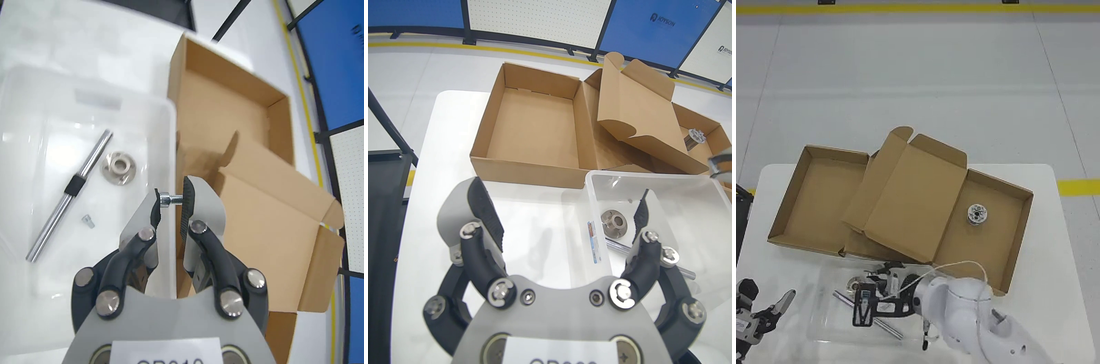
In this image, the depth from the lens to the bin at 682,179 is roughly 30.6 centimetres.
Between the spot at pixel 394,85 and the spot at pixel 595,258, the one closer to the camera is the spot at pixel 595,258.
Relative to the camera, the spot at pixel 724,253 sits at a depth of 28.0 centimetres.
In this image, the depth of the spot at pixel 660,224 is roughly 8.7 centimetres.
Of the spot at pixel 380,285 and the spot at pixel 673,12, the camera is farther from the spot at pixel 673,12.
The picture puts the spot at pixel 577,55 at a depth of 189.5 centimetres.
